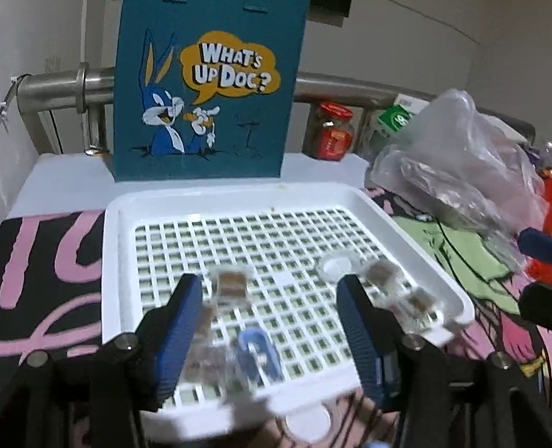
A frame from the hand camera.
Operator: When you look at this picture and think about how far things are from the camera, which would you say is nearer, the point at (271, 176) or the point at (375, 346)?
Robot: the point at (375, 346)
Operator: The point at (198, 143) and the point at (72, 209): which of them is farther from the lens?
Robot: the point at (198, 143)
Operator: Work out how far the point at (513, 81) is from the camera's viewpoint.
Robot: 1757 millimeters
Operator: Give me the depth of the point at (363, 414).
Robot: 205 millimeters
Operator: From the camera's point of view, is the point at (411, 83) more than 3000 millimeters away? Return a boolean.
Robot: false
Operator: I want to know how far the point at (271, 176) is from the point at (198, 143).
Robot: 129 millimeters
